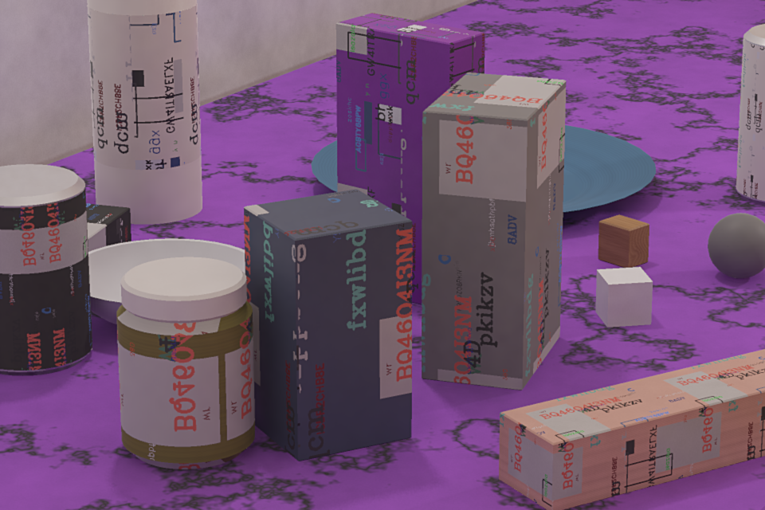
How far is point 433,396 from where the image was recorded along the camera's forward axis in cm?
134.9

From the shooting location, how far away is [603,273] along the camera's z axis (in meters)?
1.465

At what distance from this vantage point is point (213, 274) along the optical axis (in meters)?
1.252

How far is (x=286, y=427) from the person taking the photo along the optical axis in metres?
1.268

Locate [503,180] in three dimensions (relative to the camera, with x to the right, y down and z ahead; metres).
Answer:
(0.068, -0.042, 1.319)

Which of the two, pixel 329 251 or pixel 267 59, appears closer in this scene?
pixel 329 251

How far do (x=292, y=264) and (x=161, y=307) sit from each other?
72 millimetres

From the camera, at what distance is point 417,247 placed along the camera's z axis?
1483mm

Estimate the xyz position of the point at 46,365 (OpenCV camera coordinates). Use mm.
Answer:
(-197, 65, 1377)

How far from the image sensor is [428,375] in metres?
1.372

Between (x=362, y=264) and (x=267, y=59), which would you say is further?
(x=267, y=59)

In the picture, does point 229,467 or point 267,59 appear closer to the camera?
point 229,467

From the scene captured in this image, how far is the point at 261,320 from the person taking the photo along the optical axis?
1.276 metres

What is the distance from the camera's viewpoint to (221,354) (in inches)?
48.52

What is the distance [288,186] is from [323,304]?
0.503 m

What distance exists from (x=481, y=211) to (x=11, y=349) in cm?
28.7

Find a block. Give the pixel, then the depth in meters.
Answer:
[623, 241], 1.555 meters

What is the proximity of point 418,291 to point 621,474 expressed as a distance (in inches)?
12.07
